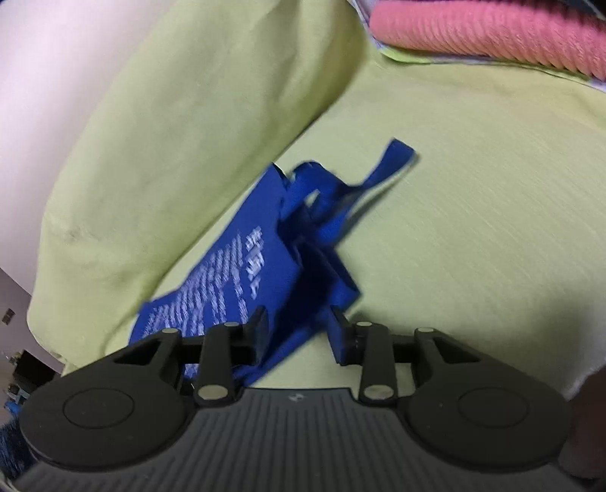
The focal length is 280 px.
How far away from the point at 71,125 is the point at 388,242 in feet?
3.119

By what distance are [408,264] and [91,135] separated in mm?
702

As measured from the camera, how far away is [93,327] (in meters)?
0.830

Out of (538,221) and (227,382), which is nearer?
(227,382)

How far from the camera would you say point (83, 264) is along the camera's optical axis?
2.244 feet

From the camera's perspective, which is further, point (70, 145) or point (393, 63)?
point (70, 145)

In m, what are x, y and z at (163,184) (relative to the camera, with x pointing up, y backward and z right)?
(0.126, -0.568, -0.296)

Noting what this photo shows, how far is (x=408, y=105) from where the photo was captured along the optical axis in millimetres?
300

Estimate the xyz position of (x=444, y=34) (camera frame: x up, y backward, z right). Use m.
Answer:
(0.263, -0.248, 0.187)

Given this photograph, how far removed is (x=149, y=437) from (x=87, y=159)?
724mm

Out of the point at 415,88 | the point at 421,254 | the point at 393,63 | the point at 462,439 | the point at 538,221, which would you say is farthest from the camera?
the point at 393,63

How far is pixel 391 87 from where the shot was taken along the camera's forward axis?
37.0 cm

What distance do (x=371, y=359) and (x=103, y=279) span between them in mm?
896

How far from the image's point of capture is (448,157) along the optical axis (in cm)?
19.6

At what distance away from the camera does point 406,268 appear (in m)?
0.167

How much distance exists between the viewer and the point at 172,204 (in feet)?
1.958

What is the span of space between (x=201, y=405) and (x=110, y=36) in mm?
915

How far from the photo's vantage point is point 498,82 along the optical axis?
0.201m

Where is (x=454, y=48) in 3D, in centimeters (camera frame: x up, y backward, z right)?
(25.1, -25.9, 20.6)

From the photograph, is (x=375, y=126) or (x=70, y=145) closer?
(x=375, y=126)

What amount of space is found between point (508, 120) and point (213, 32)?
51.8 centimetres

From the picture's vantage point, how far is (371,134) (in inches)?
12.50

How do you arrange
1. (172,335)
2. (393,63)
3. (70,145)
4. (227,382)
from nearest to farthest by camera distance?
1. (227,382)
2. (172,335)
3. (393,63)
4. (70,145)
